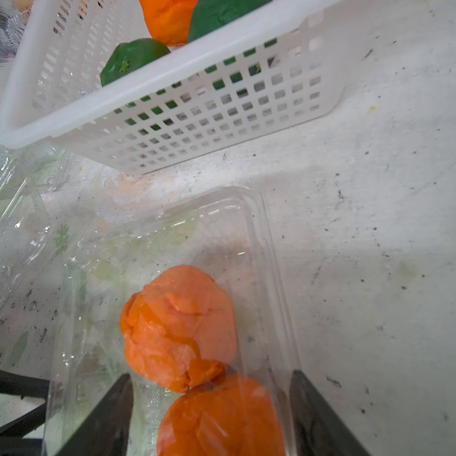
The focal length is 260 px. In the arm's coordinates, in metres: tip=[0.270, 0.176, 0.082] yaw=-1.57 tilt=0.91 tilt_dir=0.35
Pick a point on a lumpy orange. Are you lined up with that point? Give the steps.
Lumpy orange: at (220, 421)
Going straight down, the gripper lands at: (259, 368)
Error right in the image ≈ -0.006 m
Error up in the image ≈ -0.016 m
Image right, in the arm's axes = (cos(yaw), sin(yaw)) = (cos(-1.57), sin(-1.57)) = (0.001, -1.000)
Image up, in the arm's axes = (-sin(yaw), cos(yaw)) = (1.000, 0.001)
Move = error right × image right + error up × image up = -0.006 × (0.001, -1.000) + (-0.016) × (1.000, 0.001) = (-0.016, 0.006) m
Target = tip + move = (0.270, 0.176) + (-0.016, 0.006) = (0.254, 0.182) m
Length of the move = √((-0.016)² + 0.006²) = 0.017 m
Lined up (within 0.02 m)? 0.017 < 0.02, so yes
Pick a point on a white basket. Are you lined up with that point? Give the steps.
White basket: at (207, 103)
Going straight down, the gripper lands at: (259, 368)
Error right in the image ≈ -0.010 m
Error up in the image ≈ 0.147 m
Image right, in the arm's axes = (cos(yaw), sin(yaw)) = (cos(-1.57), sin(-1.57)) = (0.001, -1.000)
Image up, in the arm's axes = (-sin(yaw), cos(yaw)) = (1.000, 0.001)
Move = error right × image right + error up × image up = -0.010 × (0.001, -1.000) + 0.147 × (1.000, 0.001) = (0.147, 0.010) m
Target = tip + move = (0.270, 0.176) + (0.147, 0.010) = (0.417, 0.186) m
Length of the move = √(0.147² + 0.010²) = 0.147 m
Lined up (within 0.02 m)? 0.147 ≥ 0.02, so no
